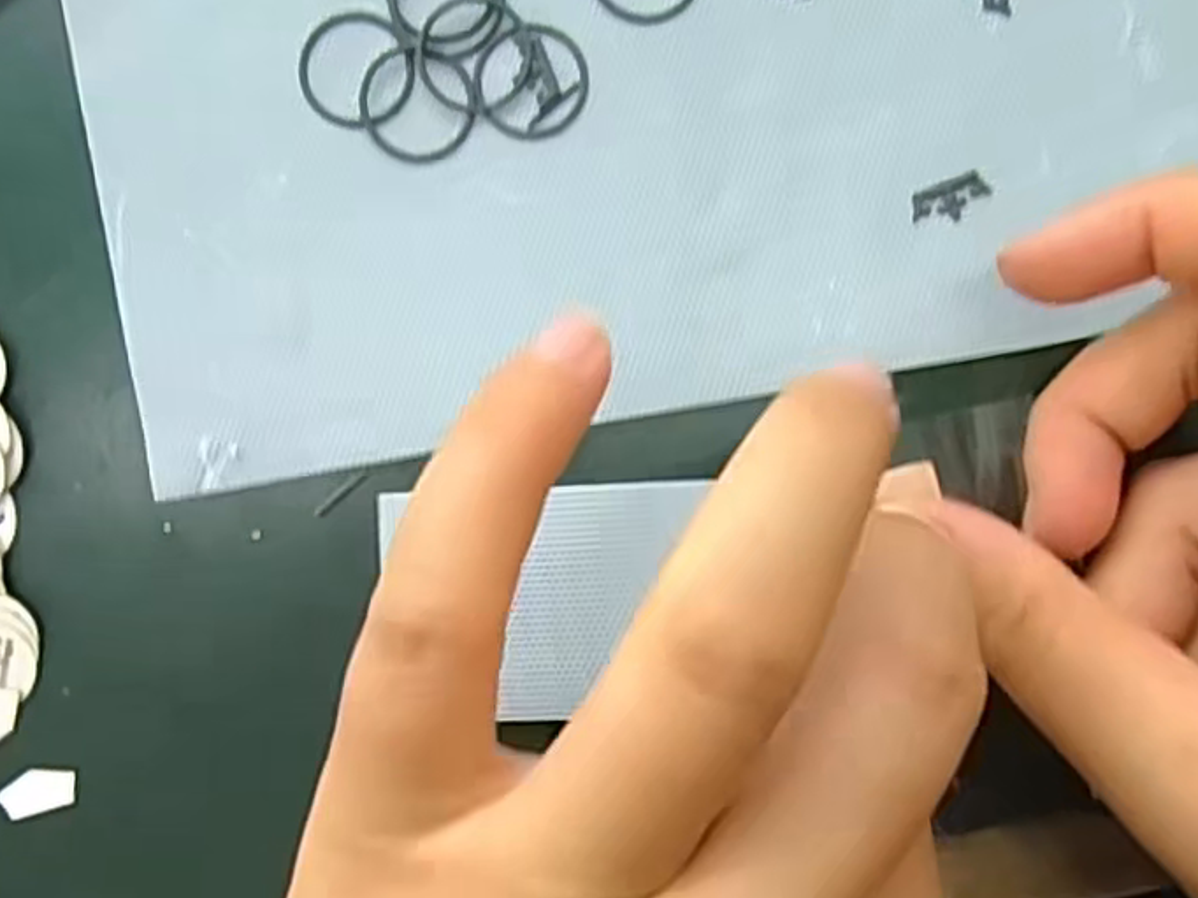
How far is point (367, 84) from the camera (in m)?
0.185
